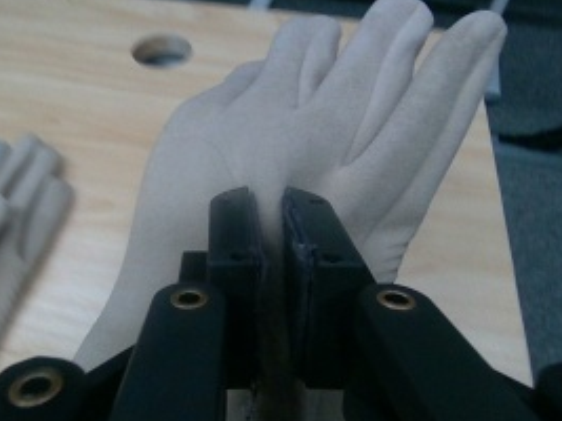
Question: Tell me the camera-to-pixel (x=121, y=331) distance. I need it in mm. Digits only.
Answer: 93

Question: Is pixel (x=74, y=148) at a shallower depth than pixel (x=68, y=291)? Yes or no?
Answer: no

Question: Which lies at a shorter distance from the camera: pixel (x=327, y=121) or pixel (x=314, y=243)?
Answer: pixel (x=314, y=243)

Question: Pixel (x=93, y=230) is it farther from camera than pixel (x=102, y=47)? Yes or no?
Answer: no

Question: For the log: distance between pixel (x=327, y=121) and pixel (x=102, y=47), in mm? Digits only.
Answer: 321

